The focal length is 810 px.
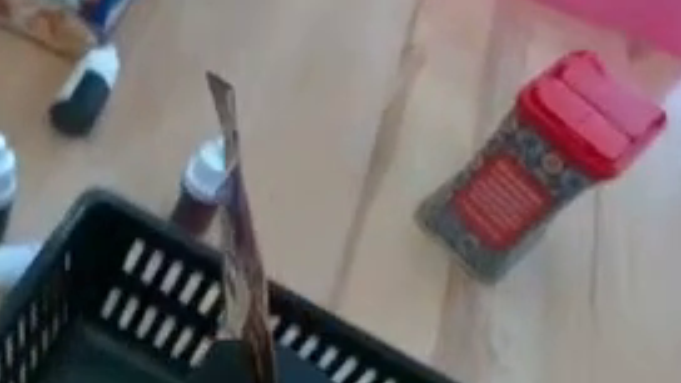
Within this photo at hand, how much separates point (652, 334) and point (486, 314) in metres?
0.088

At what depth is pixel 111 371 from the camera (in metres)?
0.260

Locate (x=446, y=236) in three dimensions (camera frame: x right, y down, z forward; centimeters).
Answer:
(4.4, 2.0, 36.6)

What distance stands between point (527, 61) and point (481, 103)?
6.1 cm

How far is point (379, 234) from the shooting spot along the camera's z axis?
14.13 inches

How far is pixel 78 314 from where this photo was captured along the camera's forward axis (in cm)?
25.8

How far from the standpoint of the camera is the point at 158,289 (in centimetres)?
25.2

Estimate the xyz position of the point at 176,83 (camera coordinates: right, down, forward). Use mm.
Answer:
(-73, -48, 358)

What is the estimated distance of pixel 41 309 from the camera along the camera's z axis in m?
0.225

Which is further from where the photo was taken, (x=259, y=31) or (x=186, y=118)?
(x=259, y=31)

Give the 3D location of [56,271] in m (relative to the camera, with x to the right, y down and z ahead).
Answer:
(-0.083, 0.023, 0.226)

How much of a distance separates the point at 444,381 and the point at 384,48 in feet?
0.754

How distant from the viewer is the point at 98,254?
24.8 cm

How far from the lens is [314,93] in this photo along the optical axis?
1.299ft

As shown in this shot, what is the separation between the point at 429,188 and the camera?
1.281ft

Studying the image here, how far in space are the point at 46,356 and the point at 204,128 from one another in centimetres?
13.8

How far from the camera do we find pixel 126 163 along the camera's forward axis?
1.045ft

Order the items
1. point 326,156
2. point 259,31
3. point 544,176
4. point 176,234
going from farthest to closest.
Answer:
point 259,31 > point 326,156 > point 544,176 > point 176,234

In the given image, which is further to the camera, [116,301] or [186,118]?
[186,118]

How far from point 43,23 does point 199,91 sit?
0.244 ft

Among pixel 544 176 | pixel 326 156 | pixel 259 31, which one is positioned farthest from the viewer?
pixel 259 31

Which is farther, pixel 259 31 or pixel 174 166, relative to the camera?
pixel 259 31

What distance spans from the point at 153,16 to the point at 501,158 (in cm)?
17.1
